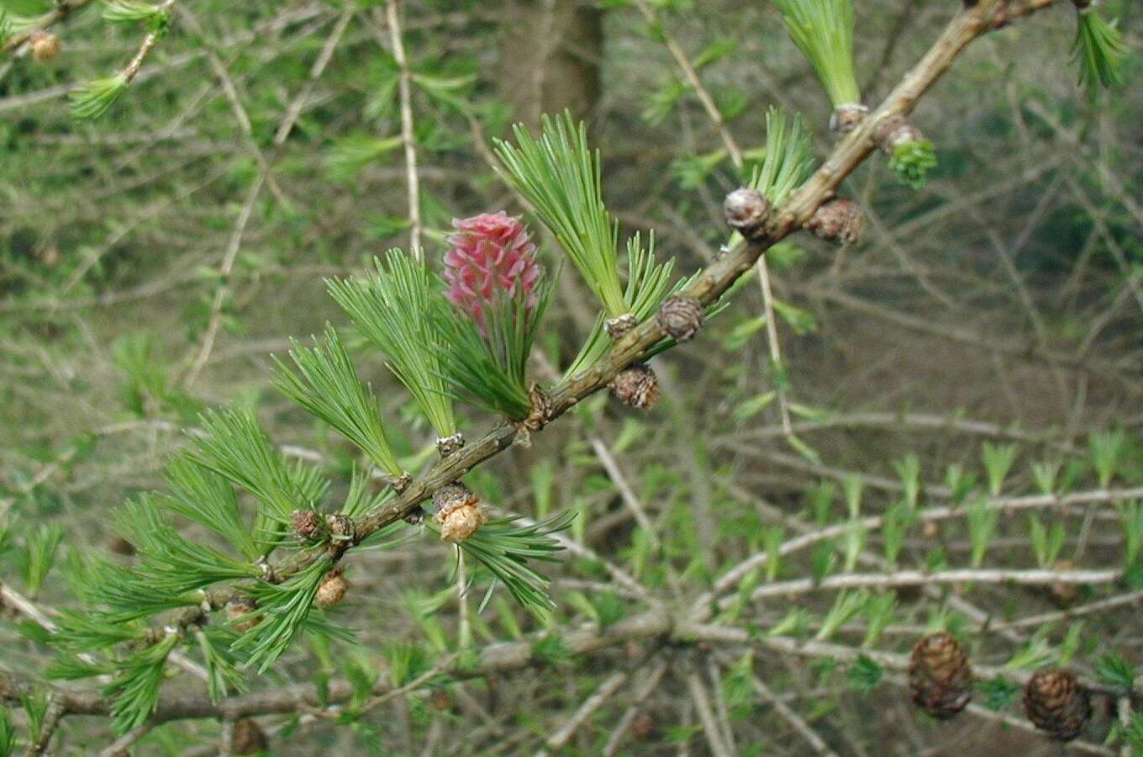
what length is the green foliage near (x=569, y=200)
3.1 centimeters
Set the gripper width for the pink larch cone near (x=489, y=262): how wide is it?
1.4 centimeters
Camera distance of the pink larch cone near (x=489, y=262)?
20.6 centimeters
